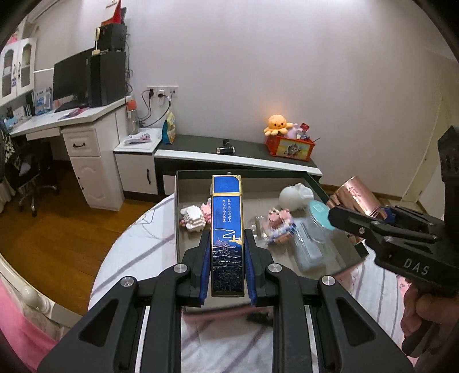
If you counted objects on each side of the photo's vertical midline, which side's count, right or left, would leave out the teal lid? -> left
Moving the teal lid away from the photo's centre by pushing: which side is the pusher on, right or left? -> left
